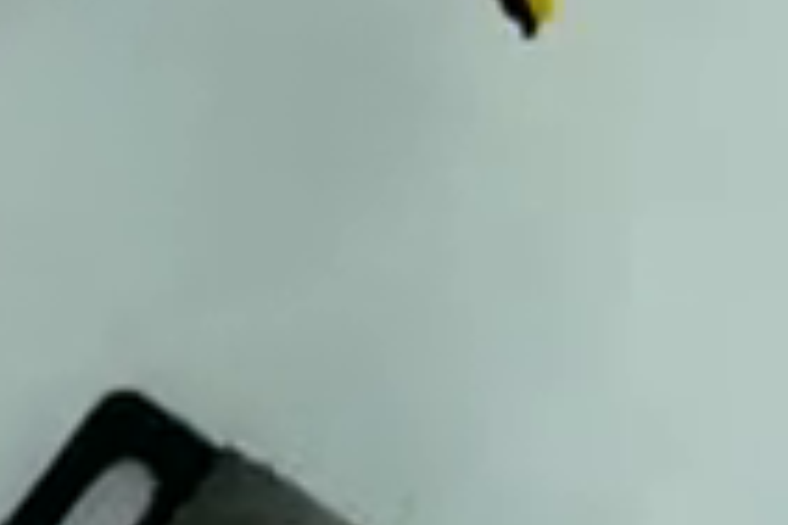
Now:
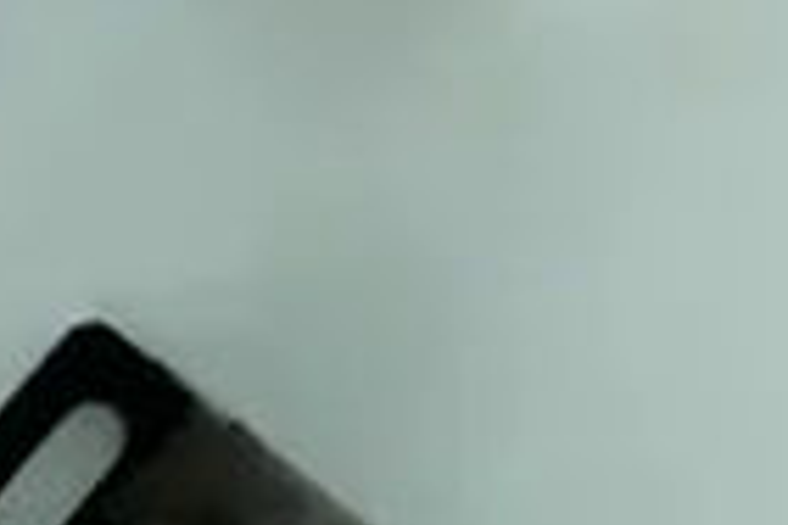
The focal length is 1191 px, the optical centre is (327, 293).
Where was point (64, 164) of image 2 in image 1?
[91, 247]
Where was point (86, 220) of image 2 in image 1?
[117, 292]
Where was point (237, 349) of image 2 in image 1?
[254, 403]
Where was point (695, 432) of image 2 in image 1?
[659, 455]
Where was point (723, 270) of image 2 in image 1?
[676, 313]
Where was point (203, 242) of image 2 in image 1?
[219, 311]
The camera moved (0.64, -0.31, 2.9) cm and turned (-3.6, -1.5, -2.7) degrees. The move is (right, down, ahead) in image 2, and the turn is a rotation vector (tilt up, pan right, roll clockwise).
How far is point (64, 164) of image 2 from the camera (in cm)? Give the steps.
In image 1: (91, 247)
Lens distortion: small
With the camera's turn undone = (91, 247) rotated by (3.6, 1.5, 2.7) degrees = (126, 162)
Disparity in x = 126 − 64 = 62 px
Pixels from centre = 126 − 327 = -201 px
Depth = (focal length × move right − pixels from centre × move ahead) / disparity = (1191 × 0.64 − (-201) × 2.9) / 62 = (762.24 − (-582.9)) / 62 = 1345.14 / 62 = 21.7 cm
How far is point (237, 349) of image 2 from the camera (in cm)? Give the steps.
In image 1: (254, 403)
Lens distortion: small
With the camera's turn undone = (254, 403) rotated by (3.6, 1.5, 2.7) degrees = (282, 325)
Disparity in x = 282 − 237 = 45 px
Pixels from centre = 282 − 327 = -45 px
Depth = (focal length × move right − pixels from centre × move ahead) / disparity = (1191 × 0.64 − (-45) × 2.9) / 45 = (762.24 − (-130.5)) / 45 = 892.74 / 45 = 19.8 cm
